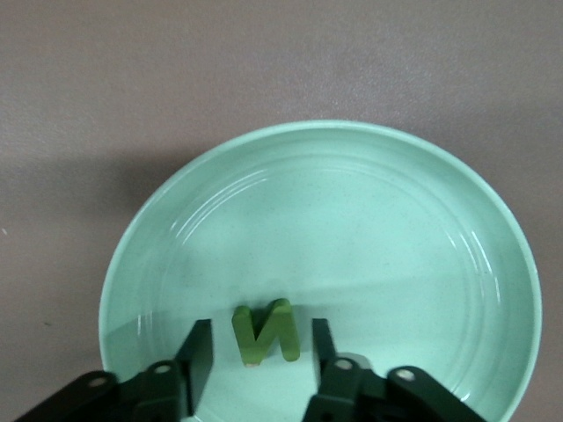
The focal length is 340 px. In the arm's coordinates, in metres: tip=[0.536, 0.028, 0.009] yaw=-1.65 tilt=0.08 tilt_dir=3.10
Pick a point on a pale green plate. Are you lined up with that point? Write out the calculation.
Pale green plate: at (356, 221)
Going straight down, the gripper lands at: (261, 336)
Offset right in the picture ~ 0.047 m
Offset up in the picture ~ 0.054 m
Picture right, in the arm's axes = (cos(yaw), sin(yaw)) = (cos(-1.65), sin(-1.65)) = (-0.079, -0.997)
Picture up, in the arm's axes = (-sin(yaw), cos(yaw)) = (0.997, -0.079)
Move = offset right * picture right + offset up * picture up = 0.047 * (-0.079, -0.997) + 0.054 * (0.997, -0.079) = (0.050, -0.051) m
Goal = tip + move = (0.536, 0.028) + (0.050, -0.051) = (0.586, -0.023) m
Distance to move = sqrt(0.050**2 + (-0.051)**2) = 0.071 m
Lined up (within 0.02 m)? 0.071 >= 0.02, so no
